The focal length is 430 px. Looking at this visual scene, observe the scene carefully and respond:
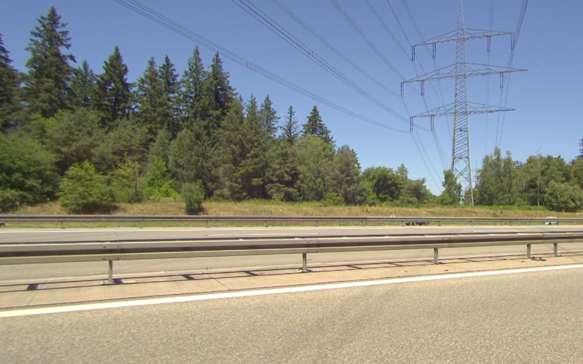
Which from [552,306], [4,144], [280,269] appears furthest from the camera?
[4,144]

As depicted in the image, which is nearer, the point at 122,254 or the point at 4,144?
the point at 122,254

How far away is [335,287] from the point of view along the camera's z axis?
7789 millimetres

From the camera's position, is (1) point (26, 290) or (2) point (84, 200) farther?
(2) point (84, 200)

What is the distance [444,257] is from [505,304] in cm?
609

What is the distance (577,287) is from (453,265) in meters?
3.09

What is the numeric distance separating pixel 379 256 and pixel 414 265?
2137 millimetres

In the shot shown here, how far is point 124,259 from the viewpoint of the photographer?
25.4 feet

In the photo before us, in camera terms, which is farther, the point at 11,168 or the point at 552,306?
the point at 11,168

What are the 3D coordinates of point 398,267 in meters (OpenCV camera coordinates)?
(2.60, 2.00, 10.25)

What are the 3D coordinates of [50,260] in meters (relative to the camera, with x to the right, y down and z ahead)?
(-3.96, 1.24, 7.26)

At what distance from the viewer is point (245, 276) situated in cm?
889

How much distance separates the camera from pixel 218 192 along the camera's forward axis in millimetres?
79810

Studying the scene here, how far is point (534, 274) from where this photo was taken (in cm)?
915

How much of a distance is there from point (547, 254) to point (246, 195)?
69.1 metres

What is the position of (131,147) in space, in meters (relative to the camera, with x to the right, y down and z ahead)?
(-28.49, -5.89, 78.97)

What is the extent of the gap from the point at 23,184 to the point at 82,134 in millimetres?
18510

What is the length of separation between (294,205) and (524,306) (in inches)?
2628

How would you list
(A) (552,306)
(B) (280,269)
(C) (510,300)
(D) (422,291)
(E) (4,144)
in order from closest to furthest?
(A) (552,306) → (C) (510,300) → (D) (422,291) → (B) (280,269) → (E) (4,144)

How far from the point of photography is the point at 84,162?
7120cm

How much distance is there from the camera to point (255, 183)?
79942 mm

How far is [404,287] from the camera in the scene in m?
7.85

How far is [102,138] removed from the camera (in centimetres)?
7906
